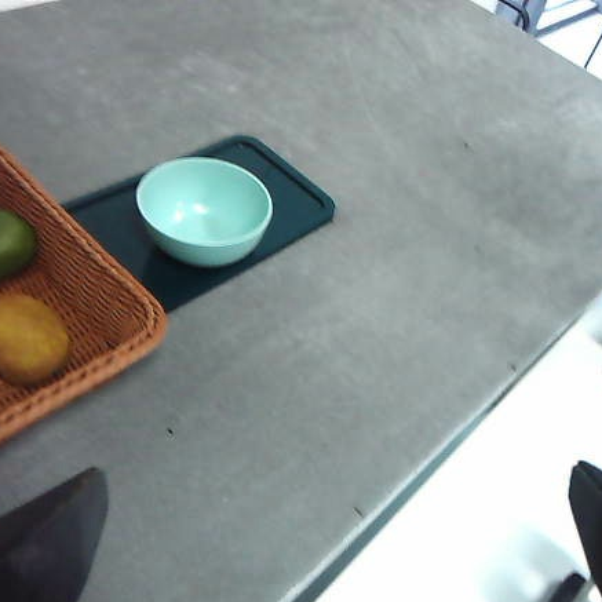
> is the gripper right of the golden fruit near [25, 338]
yes
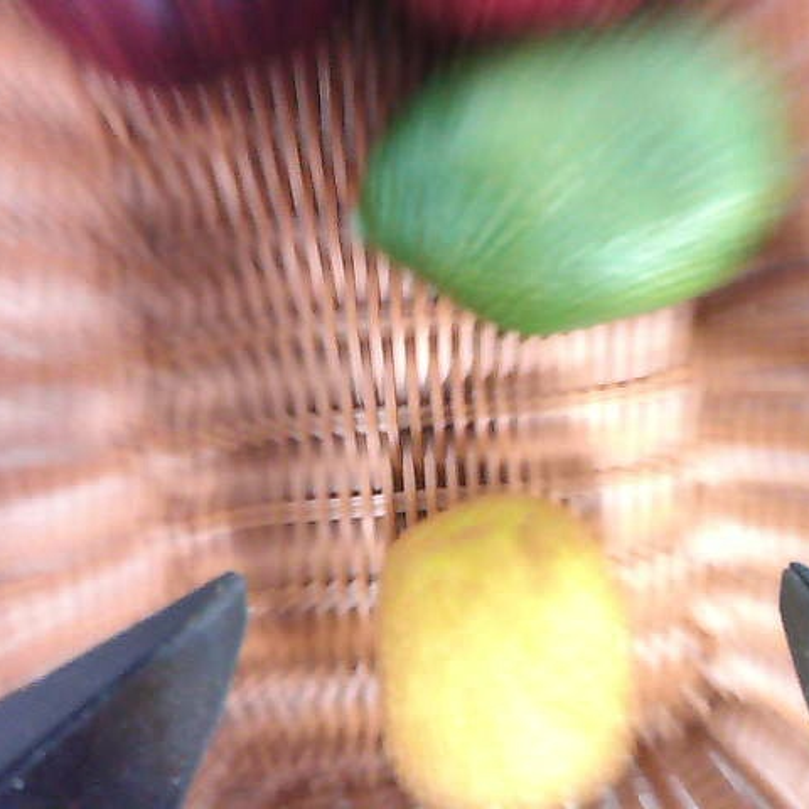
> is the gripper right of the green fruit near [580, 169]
no
